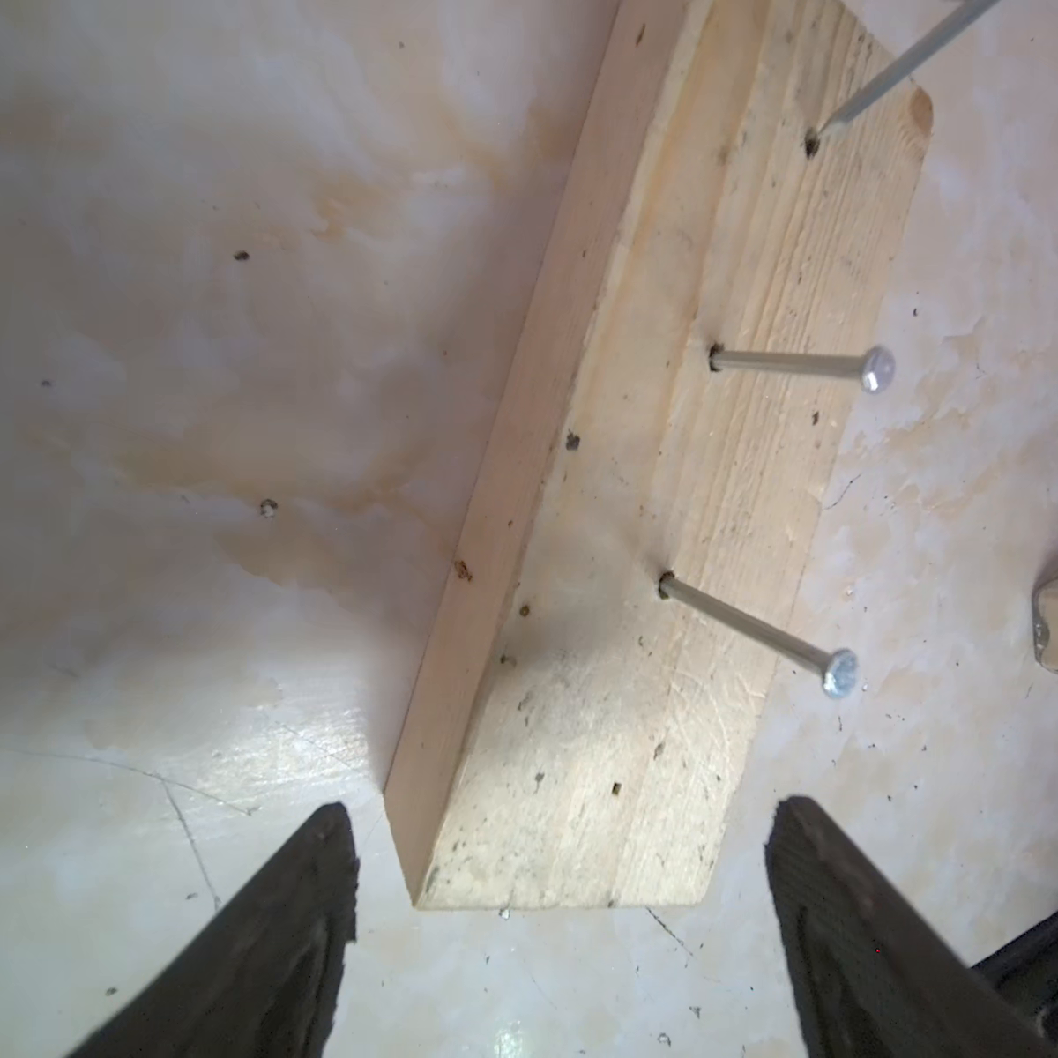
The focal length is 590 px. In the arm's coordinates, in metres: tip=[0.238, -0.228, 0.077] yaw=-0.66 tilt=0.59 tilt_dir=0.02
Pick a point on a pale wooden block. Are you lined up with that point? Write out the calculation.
Pale wooden block: at (588, 699)
Where the gripper would land: (493, 757)
Error right in the picture: about 0.022 m
Error up in the picture: about 0.008 m
Picture right, in the arm's axes = (cos(yaw), sin(yaw)) = (cos(-0.66), sin(-0.66)) = (0.790, -0.613)
Picture up, in the arm's axes = (-sin(yaw), cos(yaw)) = (0.613, 0.790)
Move = error right * picture right + error up * picture up = 0.022 * (0.790, -0.613) + 0.008 * (0.613, 0.790) = (0.022, -0.007) m
New position = tip + move = (0.238, -0.228) + (0.022, -0.007) = (0.260, -0.235) m
Distance to move = sqrt(0.022^2 + (-0.007)^2) = 0.023 m
Lined up (within 0.02 m)? 0.023 >= 0.02, so no
